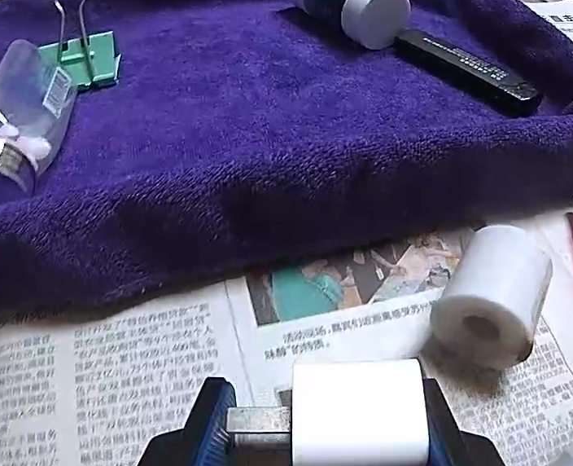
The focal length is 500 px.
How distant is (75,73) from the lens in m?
0.222

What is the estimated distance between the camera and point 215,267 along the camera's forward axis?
14.8cm

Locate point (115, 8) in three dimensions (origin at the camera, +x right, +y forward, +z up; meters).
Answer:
(-0.105, 0.270, 0.137)

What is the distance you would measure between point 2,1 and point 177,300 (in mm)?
241

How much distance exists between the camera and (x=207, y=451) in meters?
0.088

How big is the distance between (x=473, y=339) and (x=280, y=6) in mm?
238

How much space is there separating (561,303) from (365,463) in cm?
9.7

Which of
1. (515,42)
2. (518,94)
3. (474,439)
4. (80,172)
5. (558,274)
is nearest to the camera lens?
(474,439)

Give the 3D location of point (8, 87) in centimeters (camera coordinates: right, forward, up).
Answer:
(-11.0, 17.1, 5.9)

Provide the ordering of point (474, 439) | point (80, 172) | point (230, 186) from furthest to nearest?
1. point (80, 172)
2. point (230, 186)
3. point (474, 439)

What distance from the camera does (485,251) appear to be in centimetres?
12.9

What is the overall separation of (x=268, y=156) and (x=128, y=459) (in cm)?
8.9

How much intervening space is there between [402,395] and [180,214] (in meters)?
0.075

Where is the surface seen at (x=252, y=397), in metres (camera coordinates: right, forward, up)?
(-0.009, 0.129, -0.044)

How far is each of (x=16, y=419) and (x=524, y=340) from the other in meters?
0.141

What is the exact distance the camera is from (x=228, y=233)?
142mm

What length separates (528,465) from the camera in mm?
113

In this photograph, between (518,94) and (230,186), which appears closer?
(230,186)

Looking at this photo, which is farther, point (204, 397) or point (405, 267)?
point (405, 267)

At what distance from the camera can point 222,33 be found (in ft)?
0.857

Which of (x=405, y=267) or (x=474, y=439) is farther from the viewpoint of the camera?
(x=405, y=267)

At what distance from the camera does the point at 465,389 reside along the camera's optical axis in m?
0.130

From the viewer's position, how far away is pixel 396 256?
0.161m
